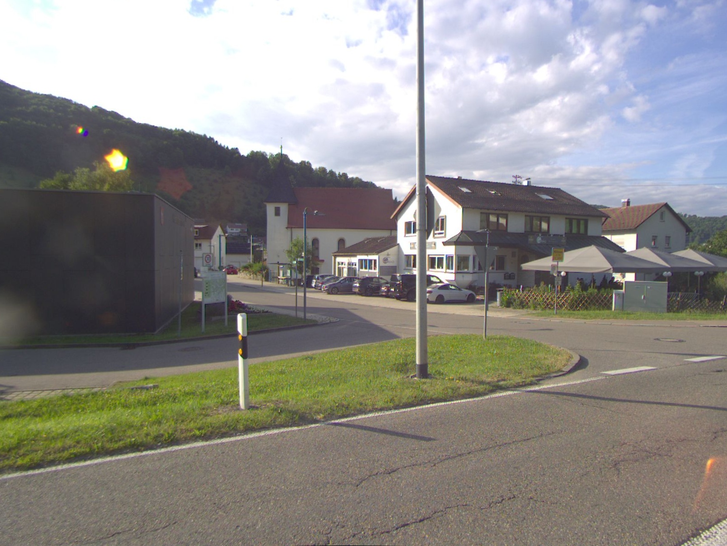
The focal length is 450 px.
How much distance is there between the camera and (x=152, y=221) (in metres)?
18.9

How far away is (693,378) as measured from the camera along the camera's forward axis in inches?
286

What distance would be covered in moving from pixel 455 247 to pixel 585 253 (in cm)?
969

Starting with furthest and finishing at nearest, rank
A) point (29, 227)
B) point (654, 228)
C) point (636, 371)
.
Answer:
point (654, 228)
point (29, 227)
point (636, 371)

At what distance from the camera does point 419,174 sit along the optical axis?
697cm

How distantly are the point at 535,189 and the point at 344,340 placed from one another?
35852 millimetres

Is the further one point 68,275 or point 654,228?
point 654,228

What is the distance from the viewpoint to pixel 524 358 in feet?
27.8

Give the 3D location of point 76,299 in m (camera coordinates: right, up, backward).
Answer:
(-11.76, -1.03, -17.96)

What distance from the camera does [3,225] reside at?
1726cm

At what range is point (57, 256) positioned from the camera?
58.0ft

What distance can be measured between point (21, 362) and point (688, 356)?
16.5 meters

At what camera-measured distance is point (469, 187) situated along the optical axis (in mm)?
39262

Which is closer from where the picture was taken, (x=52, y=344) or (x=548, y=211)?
(x=52, y=344)

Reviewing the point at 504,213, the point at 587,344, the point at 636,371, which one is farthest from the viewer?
the point at 504,213

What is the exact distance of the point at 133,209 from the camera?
18.4 m

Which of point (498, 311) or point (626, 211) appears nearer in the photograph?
point (498, 311)

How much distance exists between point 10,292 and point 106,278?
3.52m

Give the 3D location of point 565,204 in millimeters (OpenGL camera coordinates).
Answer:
(18258, 5928, -41159)

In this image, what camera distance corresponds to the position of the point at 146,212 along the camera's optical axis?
18.5 meters

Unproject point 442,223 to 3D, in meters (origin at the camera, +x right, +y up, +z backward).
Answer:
(6.57, 3.97, -37.42)

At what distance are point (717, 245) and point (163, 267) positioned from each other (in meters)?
46.2

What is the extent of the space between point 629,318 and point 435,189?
2169 cm
